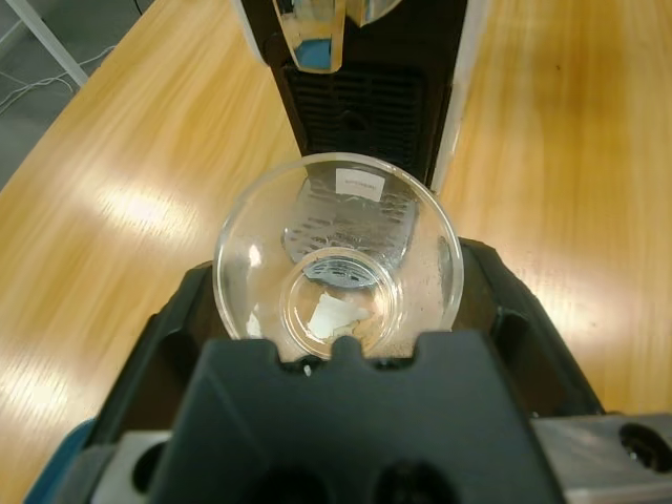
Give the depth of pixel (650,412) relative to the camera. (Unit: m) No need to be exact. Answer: 0.17 metres
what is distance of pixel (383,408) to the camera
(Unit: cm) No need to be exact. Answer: 4 centimetres
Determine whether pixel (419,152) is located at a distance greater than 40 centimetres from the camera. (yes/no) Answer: no
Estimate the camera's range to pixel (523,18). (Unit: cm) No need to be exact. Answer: 31 centimetres
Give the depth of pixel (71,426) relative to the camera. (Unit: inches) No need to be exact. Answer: 8 inches
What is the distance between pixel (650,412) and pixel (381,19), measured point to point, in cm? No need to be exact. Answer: 25 centimetres
